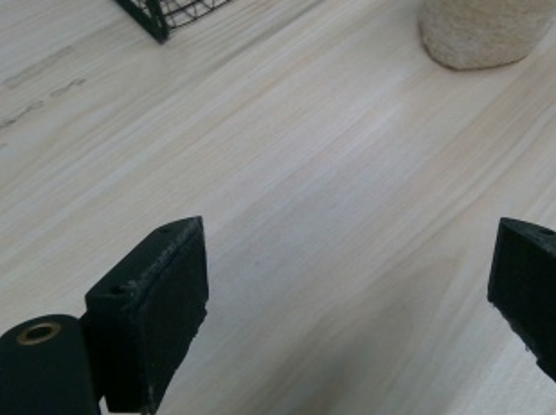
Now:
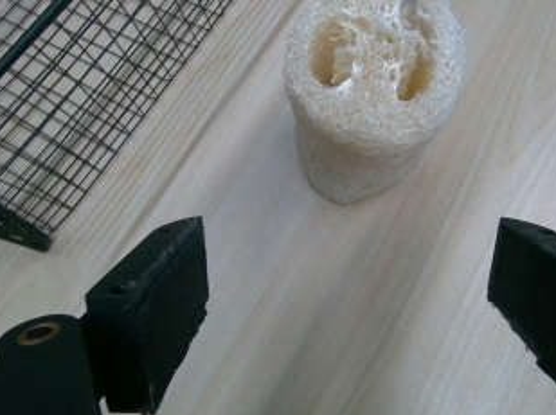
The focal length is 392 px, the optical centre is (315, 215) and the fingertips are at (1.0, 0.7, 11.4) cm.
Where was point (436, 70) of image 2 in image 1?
out of view
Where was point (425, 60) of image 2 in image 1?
out of view
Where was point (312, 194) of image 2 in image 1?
[424, 57]
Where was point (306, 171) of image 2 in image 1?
[423, 36]
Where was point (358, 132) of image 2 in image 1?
out of view
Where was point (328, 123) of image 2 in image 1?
out of view
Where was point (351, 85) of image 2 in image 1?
out of view
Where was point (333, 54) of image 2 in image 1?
out of view
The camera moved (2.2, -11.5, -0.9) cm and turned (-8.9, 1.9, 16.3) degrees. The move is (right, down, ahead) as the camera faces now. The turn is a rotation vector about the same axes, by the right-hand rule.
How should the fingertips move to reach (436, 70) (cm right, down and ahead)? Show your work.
Same point in image 1: out of view, so can't triangulate
Estimated depth ≈ 12.5 cm
Right of the camera = (x − centre x) × depth ÷ focal length = (436 − 315) × 12.5 ÷ 392 = 3.9 cm
Down from the camera = (y − centre y) × depth ÷ focal length = (70 − 215) × 12.5 ÷ 392 = -4.6 cm
Offset = (right, down, depth) − fingertips = (3.9, -4.6, 12.5) − (1.0, 0.7, 11.4) = (2.9, -5.3, 1.1) cm
Between the fingers? no
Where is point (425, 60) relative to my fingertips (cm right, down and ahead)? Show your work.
Same point in image 1: out of view, so can't triangulate
Estimated depth ≈ 13.0 cm
Right of the camera = (x − centre x) × depth ÷ focal length = (425 − 315) × 13.0 ÷ 392 = 3.6 cm
Down from the camera = (y − centre y) × depth ÷ focal length = (60 − 215) × 13.0 ÷ 392 = -5.1 cm
Offset = (right, down, depth) − fingertips = (3.6, -5.1, 13.0) − (1.0, 0.7, 11.4) = (2.6, -5.8, 1.6) cm
Between the fingers? no
